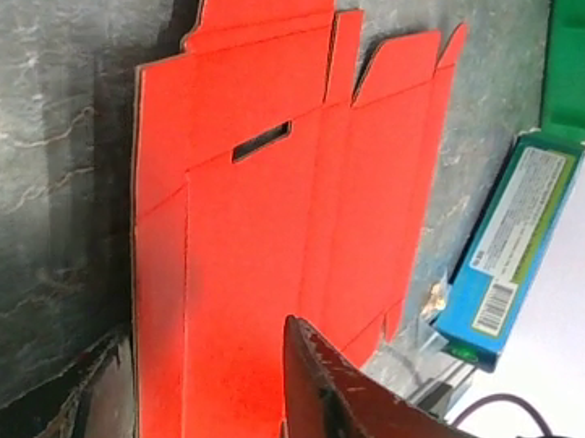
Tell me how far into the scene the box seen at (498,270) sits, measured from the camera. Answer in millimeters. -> 455 mm
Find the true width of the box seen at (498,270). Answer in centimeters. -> 4.6 cm
